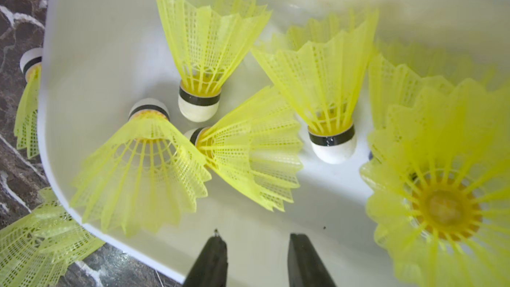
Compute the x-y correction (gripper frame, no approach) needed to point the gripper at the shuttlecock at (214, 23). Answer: Left: 2.4 cm, up: 6.7 cm.
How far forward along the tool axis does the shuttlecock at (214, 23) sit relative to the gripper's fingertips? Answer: Approximately 7.2 cm.
